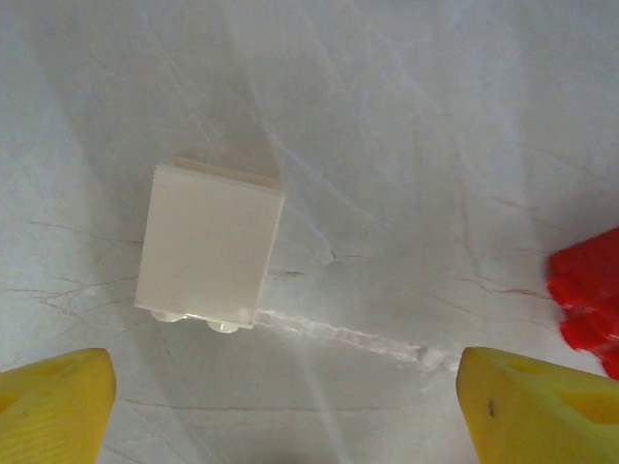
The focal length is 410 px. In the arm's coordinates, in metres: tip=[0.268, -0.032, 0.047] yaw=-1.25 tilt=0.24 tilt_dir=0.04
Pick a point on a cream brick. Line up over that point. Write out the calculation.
Cream brick: pixel (211, 247)
Spot straight below the gripper: (277, 309)
Error right in the picture ≈ -0.017 m
Error up in the picture ≈ 0.026 m
Picture right, in the arm's axes = (cos(yaw), sin(yaw)) = (cos(-1.25), sin(-1.25)) = (0.315, -0.949)
Picture up, in the arm's axes = (-sin(yaw), cos(yaw)) = (0.949, 0.315)
Move = error right × picture right + error up × picture up = -0.017 × (0.315, -0.949) + 0.026 × (0.949, 0.315) = (0.019, 0.024) m
New position = tip + move = (0.268, -0.032) + (0.019, 0.024) = (0.287, -0.008) m
Distance to move = √(0.019² + 0.024²) = 0.031 m
Already lined up (within 0.02 m)? 0.031 ≥ 0.02, so no
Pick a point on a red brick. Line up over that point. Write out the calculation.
Red brick: pixel (588, 298)
Spot straight below the gripper: (277, 309)
Error right in the picture ≈ 0.081 m
Error up in the picture ≈ 0.010 m
Picture right, in the arm's axes = (cos(yaw), sin(yaw)) = (cos(-1.25), sin(-1.25)) = (0.315, -0.949)
Picture up, in the arm's axes = (-sin(yaw), cos(yaw)) = (0.949, 0.315)
Move = error right × picture right + error up × picture up = 0.081 × (0.315, -0.949) + 0.010 × (0.949, 0.315) = (0.035, -0.074) m
New position = tip + move = (0.268, -0.032) + (0.035, -0.074) = (0.303, -0.106) m
Distance to move = √(0.035² + (-0.074)²) = 0.082 m
Already lined up (within 0.02 m)? 0.082 ≥ 0.02, so no
